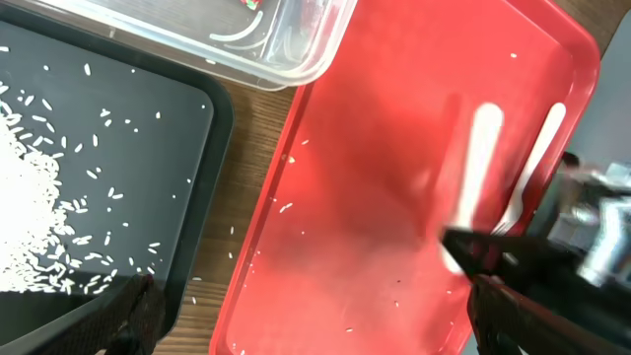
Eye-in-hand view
Horizontally, the red tray at column 375, row 248 is offset from the gripper to the right.
Along where the gripper points, the separation between its tips and the red tray at column 375, row 248 is 18 centimetres.
